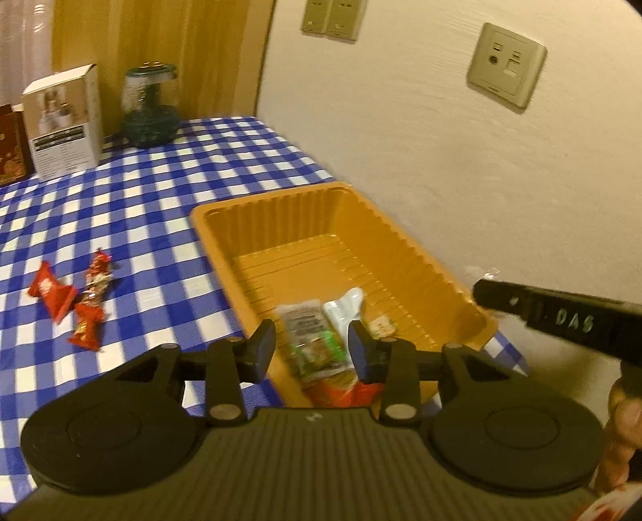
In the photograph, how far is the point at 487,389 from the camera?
0.061 m

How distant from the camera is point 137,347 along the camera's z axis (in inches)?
9.45

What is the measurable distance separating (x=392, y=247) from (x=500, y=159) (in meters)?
0.174

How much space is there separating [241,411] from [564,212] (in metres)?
0.353

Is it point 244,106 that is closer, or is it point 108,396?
point 108,396

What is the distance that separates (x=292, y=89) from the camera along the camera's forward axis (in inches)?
22.94

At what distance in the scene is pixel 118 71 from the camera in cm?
45.0

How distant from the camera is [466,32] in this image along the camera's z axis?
0.853ft

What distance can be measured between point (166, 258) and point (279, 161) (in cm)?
31.1

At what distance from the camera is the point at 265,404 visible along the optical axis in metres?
0.229

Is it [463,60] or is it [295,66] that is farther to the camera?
[295,66]

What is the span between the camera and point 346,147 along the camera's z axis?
50.2cm

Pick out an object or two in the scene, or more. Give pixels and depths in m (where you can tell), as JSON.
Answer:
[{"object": "ribbed tray", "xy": [224, 215], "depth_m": 0.319}, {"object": "jar", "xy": [150, 107], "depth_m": 0.460}, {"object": "counter", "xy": [140, 207], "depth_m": 0.386}, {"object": "white box", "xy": [63, 119]}, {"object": "white wrapper", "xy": [344, 305], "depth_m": 0.296}, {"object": "checkered desk", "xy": [159, 200], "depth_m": 0.408}]

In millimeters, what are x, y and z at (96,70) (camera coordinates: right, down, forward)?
(-427, -361, 390)

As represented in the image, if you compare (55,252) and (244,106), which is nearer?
(55,252)

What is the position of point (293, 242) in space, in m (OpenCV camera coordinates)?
(-0.024, -0.014, 0.390)

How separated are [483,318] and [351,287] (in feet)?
0.514

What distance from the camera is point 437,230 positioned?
15.63 inches
